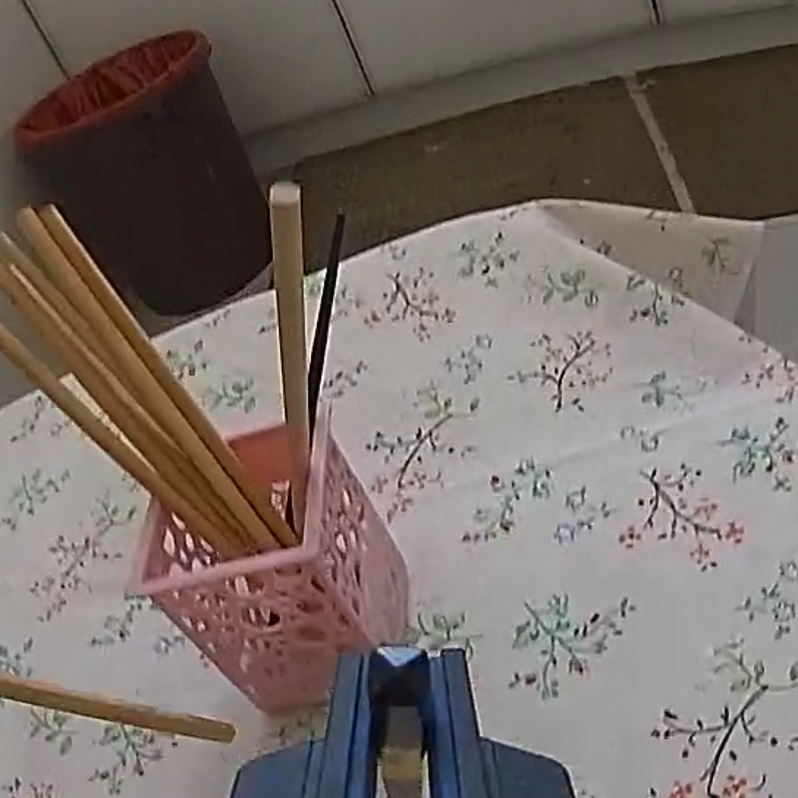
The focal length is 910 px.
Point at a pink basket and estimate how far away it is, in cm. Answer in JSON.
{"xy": [275, 621], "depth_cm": 33.7}
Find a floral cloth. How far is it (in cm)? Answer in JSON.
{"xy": [675, 547], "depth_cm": 37.2}
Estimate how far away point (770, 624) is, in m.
0.333
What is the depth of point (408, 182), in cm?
114.3
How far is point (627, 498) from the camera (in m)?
0.398
